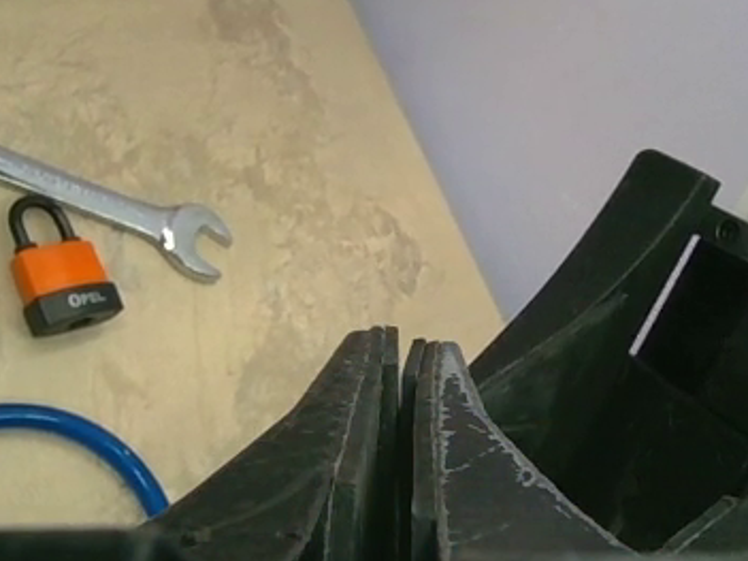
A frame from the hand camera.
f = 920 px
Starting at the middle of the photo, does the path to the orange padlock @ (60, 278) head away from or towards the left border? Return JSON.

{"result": "towards"}

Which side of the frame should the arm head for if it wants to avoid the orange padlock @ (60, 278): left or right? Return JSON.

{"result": "right"}

